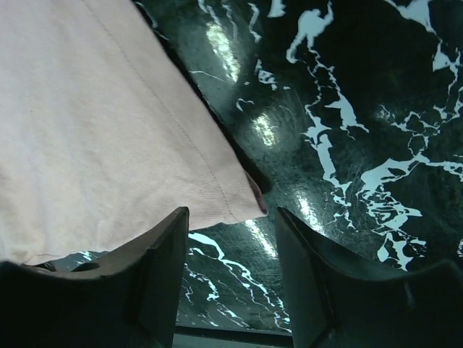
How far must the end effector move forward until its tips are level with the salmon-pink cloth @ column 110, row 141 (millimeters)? Something like 49 mm.
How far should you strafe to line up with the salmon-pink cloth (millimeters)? Around 75 mm left.
